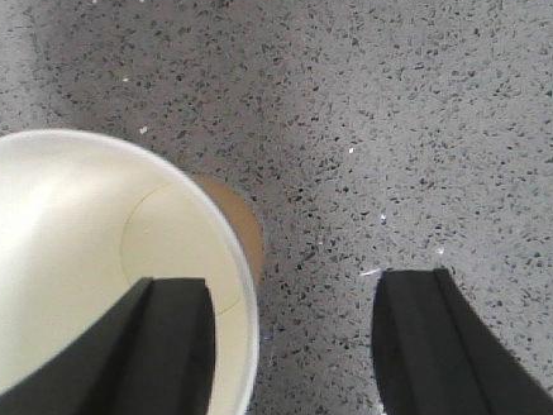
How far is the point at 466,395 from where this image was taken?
0.083 m

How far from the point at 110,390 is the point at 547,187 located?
21.6 centimetres

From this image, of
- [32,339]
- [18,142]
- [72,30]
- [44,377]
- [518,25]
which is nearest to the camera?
[44,377]

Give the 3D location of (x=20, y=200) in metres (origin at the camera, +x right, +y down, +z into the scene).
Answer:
(-0.071, -0.002, 0.178)

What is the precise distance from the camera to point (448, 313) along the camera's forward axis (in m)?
0.099

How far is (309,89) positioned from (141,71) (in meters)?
0.074

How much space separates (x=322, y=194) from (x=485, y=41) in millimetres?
93

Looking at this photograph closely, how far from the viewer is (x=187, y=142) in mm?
269

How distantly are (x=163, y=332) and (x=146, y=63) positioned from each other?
0.634ft

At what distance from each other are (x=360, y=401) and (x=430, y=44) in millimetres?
150

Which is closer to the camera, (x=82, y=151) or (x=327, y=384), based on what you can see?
(x=82, y=151)

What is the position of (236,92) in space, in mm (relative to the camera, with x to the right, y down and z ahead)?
(-17, -49, 265)

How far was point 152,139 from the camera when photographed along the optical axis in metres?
0.270

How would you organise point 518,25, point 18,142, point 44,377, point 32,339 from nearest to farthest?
point 44,377
point 18,142
point 32,339
point 518,25

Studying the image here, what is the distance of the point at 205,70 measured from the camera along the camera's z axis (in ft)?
0.872

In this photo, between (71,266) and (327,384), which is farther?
(327,384)

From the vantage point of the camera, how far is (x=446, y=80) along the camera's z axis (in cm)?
25.5

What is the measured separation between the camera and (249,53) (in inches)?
10.36

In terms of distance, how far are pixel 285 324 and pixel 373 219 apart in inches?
2.25

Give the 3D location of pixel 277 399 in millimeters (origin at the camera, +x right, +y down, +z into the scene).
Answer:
(1, 78, 265)

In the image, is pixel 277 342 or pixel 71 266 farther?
pixel 277 342

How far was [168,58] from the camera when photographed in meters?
0.268

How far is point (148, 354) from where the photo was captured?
0.306ft
